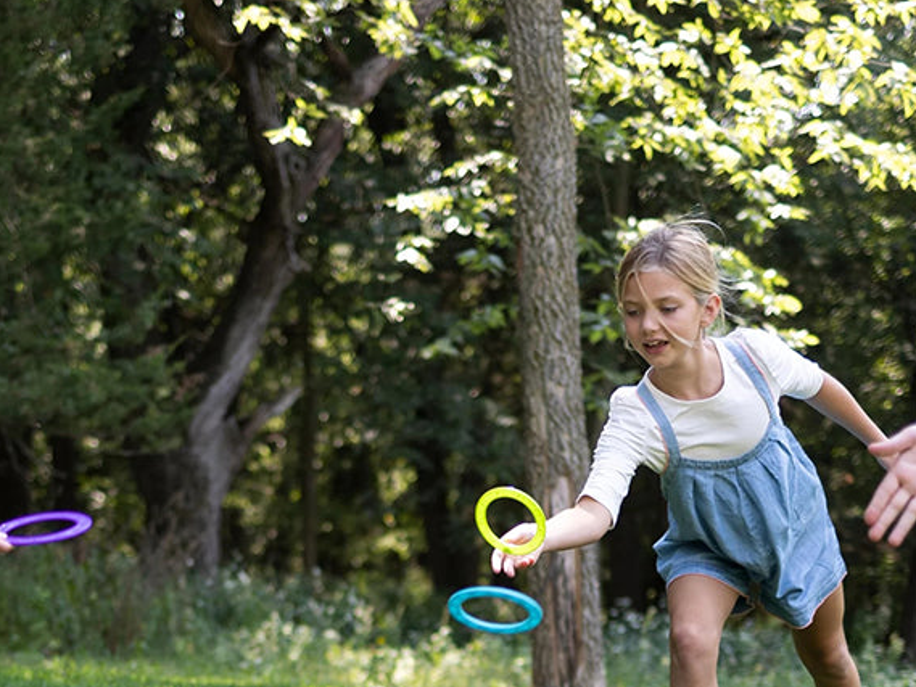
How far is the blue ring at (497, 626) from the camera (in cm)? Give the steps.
Edges: (447, 602), (542, 617)
Real size ≈ 22.6 cm
Apparent size = √((542 - 447)² + (617 - 602)²) = 96 px
Focal length ≈ 1500 px
Distance from the camera = focal length · real size / apparent size = 1500 · 22.6 / 96 = 353.1 cm
